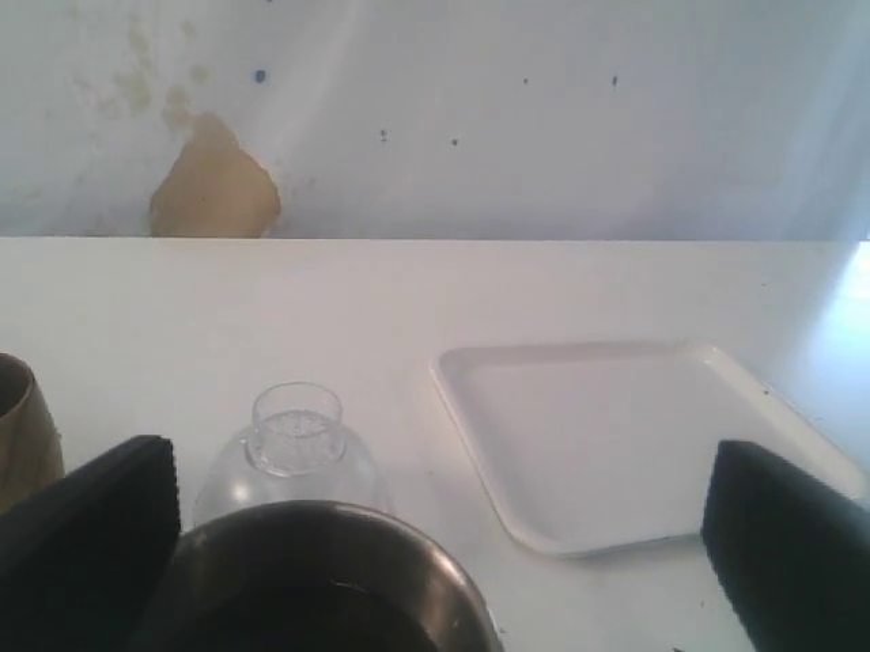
[request] If the end effector travels 6 cm straight along where it's pointed, does it stop short of the wooden cup @ (21, 428)? Reply YES or NO.
[reply] YES
[request] Tell me the sideways distance I'd have to cover to line up with the wooden cup @ (21, 428). Roughly is fine.
[reply] Laterally, the wooden cup @ (21, 428) lies away from the gripper tips by 17 cm left.
